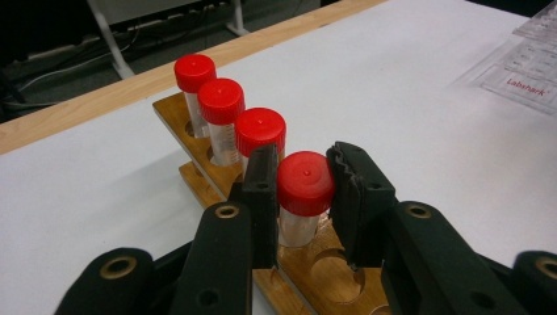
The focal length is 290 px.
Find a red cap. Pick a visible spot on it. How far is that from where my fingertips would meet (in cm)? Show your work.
Where the fingertips would meet: pixel (302, 177), depth: about 11.4 cm
Red cap: pixel (304, 176), depth: about 8.8 cm
Ahead = object depth - fingertip depth = 8.8 - 11.4 = -2.6 cm
Right of the fingertips: about -0.2 cm
Down from the fingertips: about -0.2 cm
Straight-line distance = sqrt(ahead^2 + right^2 + down^2) = sqrt((-2.6)^2 + (-0.2)^2 + (-0.2)^2) = 2.6 cm
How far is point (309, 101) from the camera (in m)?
0.341
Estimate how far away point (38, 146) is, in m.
0.296
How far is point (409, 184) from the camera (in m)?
0.256
